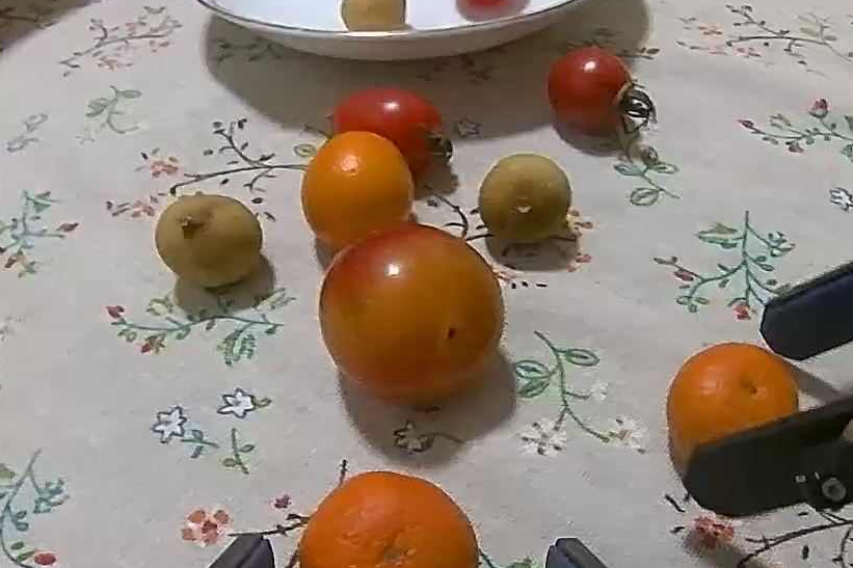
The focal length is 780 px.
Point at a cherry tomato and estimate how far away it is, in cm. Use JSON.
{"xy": [391, 119], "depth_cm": 22.5}
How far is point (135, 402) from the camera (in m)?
0.195
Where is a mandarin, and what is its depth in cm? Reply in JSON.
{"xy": [388, 558], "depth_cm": 13.5}
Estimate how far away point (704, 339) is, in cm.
20.1
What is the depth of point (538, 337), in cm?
20.3
